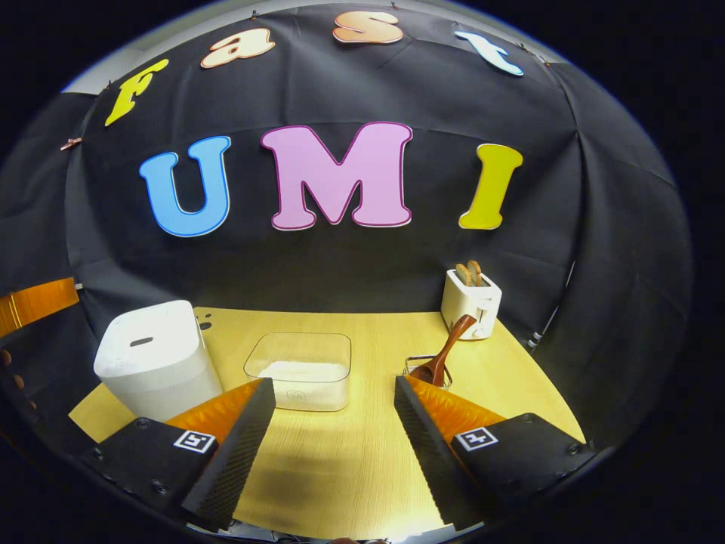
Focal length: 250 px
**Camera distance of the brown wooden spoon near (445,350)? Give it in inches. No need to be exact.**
Approximately 16 inches

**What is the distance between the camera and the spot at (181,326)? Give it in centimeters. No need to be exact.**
Approximately 36 centimeters

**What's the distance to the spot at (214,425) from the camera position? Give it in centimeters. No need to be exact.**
Approximately 7 centimeters

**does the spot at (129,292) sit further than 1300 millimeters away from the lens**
No

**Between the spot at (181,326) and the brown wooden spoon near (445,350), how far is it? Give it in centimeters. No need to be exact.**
Approximately 51 centimeters

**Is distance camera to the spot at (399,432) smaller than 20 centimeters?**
No

